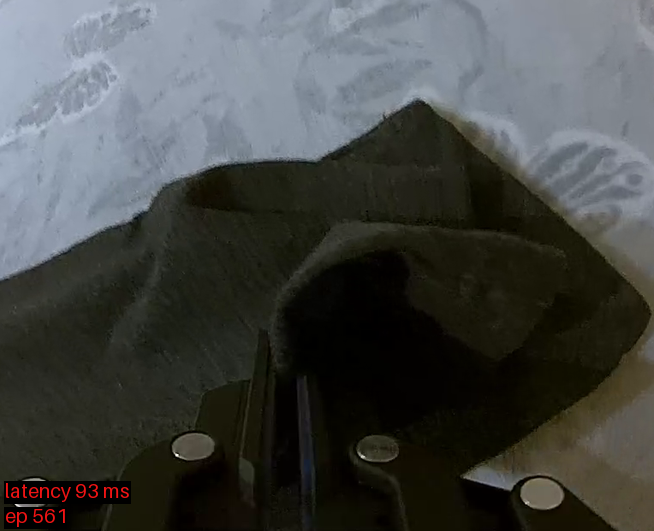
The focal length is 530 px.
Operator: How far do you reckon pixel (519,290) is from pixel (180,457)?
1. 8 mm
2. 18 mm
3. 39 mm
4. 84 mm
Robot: 4. 84 mm
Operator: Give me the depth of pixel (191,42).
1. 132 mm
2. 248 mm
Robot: 2. 248 mm
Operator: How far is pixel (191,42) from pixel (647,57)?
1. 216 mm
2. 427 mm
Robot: 1. 216 mm
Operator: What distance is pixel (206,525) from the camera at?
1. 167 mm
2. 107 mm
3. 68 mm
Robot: 3. 68 mm
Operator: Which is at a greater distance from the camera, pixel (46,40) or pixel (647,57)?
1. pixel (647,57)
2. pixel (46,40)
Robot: 2. pixel (46,40)
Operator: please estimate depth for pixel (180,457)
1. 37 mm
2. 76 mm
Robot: 2. 76 mm
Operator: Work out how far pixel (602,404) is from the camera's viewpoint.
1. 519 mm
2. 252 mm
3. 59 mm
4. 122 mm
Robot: 4. 122 mm
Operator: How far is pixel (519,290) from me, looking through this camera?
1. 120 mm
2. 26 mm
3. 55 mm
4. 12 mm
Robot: 1. 120 mm
